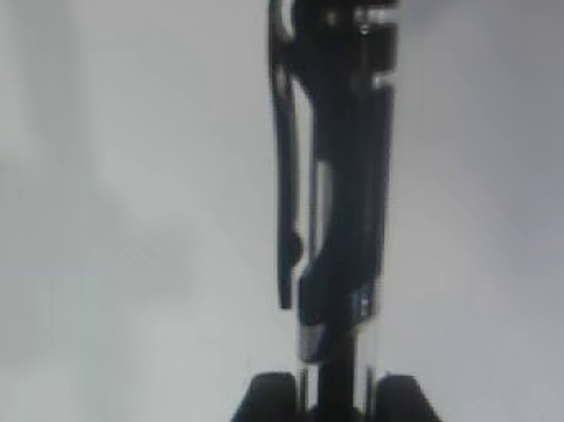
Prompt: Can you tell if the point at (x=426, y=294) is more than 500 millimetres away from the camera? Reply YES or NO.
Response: NO.

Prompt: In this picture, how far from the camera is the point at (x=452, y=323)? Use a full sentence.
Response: The image puts the point at (x=452, y=323) at a depth of 227 millimetres.

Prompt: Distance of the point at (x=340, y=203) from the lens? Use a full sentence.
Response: In camera coordinates, the point at (x=340, y=203) has a depth of 93 millimetres.

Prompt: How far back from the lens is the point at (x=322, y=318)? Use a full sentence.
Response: The estimated depth of the point at (x=322, y=318) from the camera is 99 millimetres.

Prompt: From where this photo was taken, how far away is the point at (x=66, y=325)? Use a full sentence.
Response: The range from the camera to the point at (x=66, y=325) is 228 millimetres.

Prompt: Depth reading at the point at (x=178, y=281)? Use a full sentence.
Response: The camera sees the point at (x=178, y=281) at a depth of 227 millimetres.

